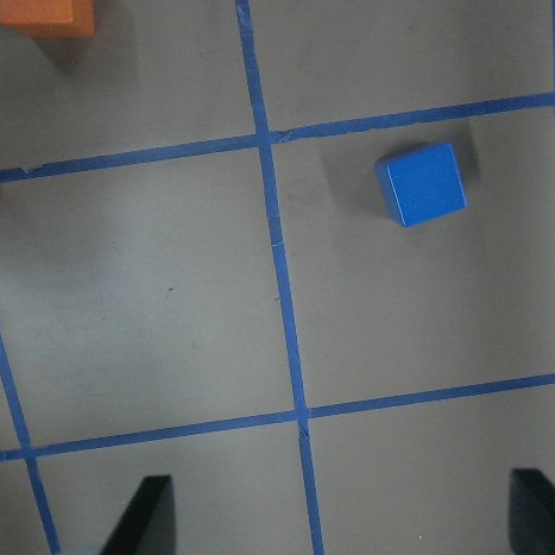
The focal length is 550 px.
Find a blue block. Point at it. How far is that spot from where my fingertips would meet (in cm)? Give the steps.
Where the fingertips would meet: at (339, 488), depth ≈ 16.0 cm
Blue block: at (422, 189), depth ≈ 39.9 cm
Forward = object depth - fingertip depth = 39.9 - 16.0 = 23.9 cm
Right of the fingertips ≈ 7.7 cm
Down from the fingertips ≈ -12.7 cm
Distance = √(forward² + right² + down²) = √(23.9² + 7.7² + (-12.7)²) = 28.1 cm
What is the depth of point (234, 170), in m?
0.439
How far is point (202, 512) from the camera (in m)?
0.512
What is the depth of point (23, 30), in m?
0.383
